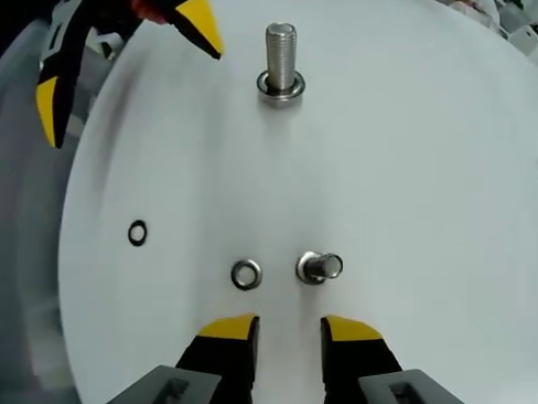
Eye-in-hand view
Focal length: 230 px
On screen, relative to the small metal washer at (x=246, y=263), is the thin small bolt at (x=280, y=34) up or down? Up
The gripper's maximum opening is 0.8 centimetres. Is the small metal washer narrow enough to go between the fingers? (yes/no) No
